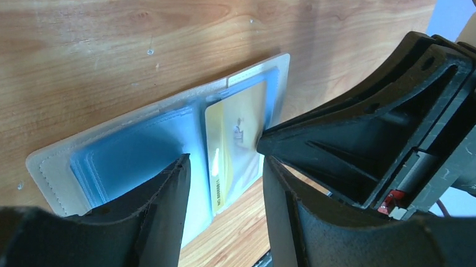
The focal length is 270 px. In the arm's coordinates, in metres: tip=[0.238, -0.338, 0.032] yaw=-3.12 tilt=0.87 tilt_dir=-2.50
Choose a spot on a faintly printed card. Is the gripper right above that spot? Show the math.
Faintly printed card: pixel (235, 116)
Where the gripper would land: (203, 147)
Gap right in the image ≈ 0.025 m
Gap up in the image ≈ 0.013 m
Image right, in the arm's axes = (cos(yaw), sin(yaw)) = (cos(-3.12), sin(-3.12)) = (-1.000, -0.022)
Image up, in the arm's axes = (-sin(yaw), cos(yaw)) = (0.022, -1.000)
Move = gap right · image right + gap up · image up = 0.025 · (-1.000, -0.022) + 0.013 · (0.022, -1.000) = (-0.025, -0.014) m
New position = tip + move = (0.238, -0.338) + (-0.025, -0.014) = (0.213, -0.352) m
Length of the move = √((-0.025)² + (-0.014)²) = 0.029 m
Lined up (within 0.02 m)? 0.029 ≥ 0.02, so no
